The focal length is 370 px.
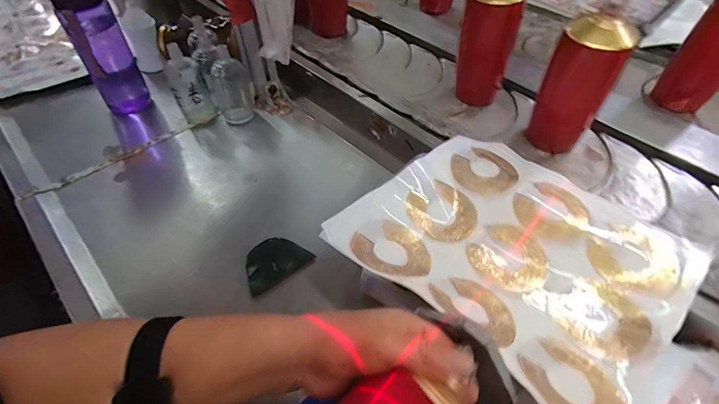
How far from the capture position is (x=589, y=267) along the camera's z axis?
0.397 metres

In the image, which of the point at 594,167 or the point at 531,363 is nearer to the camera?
the point at 531,363

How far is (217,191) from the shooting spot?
21.10 inches

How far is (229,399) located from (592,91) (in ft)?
1.685

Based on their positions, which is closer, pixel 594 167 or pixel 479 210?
pixel 479 210

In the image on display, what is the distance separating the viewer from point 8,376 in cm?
22.9

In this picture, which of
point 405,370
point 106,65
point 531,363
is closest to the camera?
point 405,370

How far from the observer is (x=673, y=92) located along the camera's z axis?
1.947 ft

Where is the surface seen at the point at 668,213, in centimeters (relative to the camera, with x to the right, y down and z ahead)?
(39.6, 1.5, 47.8)

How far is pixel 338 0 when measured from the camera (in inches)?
28.65

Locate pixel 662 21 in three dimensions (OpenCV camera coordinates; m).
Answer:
(0.599, -0.358, 0.739)

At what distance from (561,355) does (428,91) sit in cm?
46.0

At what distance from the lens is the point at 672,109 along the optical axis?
607 mm

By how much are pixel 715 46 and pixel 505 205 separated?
16.22 inches

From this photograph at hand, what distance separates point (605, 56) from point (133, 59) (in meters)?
0.726

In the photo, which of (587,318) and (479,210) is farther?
(479,210)

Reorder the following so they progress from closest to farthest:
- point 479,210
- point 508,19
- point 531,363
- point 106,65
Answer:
point 531,363 → point 479,210 → point 508,19 → point 106,65

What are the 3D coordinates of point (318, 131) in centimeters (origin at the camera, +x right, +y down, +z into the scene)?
(-7.1, -12.1, 63.7)

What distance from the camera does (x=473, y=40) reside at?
1.749 feet

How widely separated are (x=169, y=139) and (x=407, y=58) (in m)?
0.451

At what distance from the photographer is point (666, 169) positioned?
0.513m

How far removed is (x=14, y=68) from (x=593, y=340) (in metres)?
0.979

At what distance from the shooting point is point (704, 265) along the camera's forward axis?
38.8cm
